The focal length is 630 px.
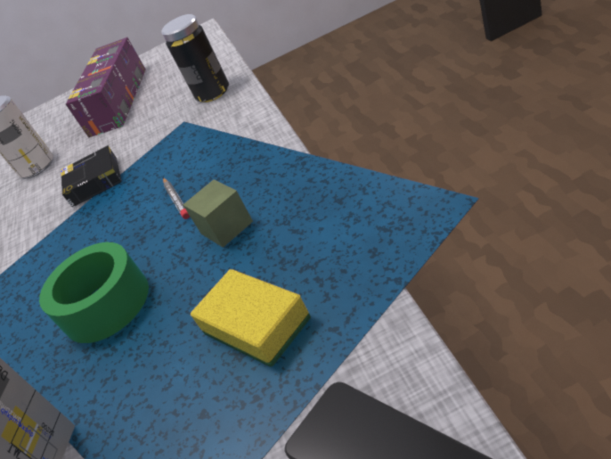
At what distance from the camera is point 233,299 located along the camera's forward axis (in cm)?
59.7

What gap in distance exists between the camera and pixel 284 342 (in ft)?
1.87

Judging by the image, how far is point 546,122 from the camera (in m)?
2.12

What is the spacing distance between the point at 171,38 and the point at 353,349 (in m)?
0.59

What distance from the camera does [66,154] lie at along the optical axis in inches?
41.16

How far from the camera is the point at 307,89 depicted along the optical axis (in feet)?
9.35

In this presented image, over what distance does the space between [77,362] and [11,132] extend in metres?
0.48

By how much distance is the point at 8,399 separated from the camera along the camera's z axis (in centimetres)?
52.4

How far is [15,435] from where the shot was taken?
524 mm

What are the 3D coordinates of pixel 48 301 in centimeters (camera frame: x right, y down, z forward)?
(-27.7, 7.8, 67.3)

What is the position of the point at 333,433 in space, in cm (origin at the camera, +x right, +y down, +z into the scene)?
(2.2, 15.9, 48.6)

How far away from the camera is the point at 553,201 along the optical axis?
72.63 inches

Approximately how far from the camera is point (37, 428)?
0.55m

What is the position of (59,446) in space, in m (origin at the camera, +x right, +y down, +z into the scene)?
(-0.225, 0.199, 0.569)

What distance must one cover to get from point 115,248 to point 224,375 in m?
0.22

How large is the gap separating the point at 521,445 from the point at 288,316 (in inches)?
39.73
